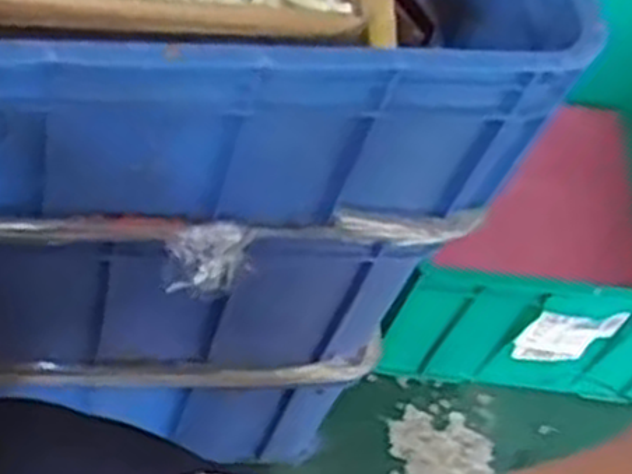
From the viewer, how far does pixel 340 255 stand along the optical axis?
0.922 metres

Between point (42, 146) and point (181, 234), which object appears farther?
point (181, 234)

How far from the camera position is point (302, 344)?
102.6 cm

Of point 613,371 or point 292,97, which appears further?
point 613,371

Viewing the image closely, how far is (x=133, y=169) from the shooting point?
0.773 metres

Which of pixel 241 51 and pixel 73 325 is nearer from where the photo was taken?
pixel 241 51

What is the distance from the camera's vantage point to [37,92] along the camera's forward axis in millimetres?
690

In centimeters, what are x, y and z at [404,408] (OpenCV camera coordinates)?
(10.6, 21.5, 134.2)

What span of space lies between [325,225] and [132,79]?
0.230 metres

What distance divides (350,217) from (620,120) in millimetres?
843

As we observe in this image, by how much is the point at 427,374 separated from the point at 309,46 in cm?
71.7

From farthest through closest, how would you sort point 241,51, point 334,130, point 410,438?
1. point 410,438
2. point 334,130
3. point 241,51

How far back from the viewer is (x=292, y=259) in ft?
3.055

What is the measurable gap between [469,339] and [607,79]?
0.448m

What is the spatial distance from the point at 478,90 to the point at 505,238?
81.2 centimetres

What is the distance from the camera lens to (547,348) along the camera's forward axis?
130.7 cm

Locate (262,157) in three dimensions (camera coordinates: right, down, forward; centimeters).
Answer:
(-4.1, -5.8, 78.9)

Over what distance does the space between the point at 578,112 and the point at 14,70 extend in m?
1.074

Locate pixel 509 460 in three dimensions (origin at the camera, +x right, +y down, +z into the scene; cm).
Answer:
(22.9, 27.6, 134.0)

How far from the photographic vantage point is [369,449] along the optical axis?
1.298 meters

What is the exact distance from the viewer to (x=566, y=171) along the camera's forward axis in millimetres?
1544

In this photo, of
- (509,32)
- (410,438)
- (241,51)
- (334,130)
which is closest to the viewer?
(241,51)

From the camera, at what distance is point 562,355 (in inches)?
51.61
